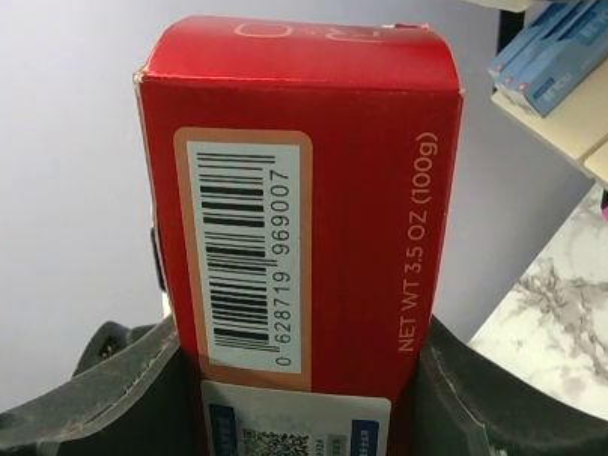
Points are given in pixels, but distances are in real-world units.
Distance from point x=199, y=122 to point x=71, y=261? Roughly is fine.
About 0.68 metres, straight-line.
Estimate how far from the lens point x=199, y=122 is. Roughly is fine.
Maybe 0.09 metres.
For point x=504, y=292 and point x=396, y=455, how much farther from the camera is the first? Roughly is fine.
Point x=504, y=292 sits 0.72 metres further back.
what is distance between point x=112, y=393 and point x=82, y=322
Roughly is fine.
The distance is about 0.70 metres.
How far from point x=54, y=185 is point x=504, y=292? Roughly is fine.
I get 0.61 metres.
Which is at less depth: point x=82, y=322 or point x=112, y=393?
Point x=112, y=393.
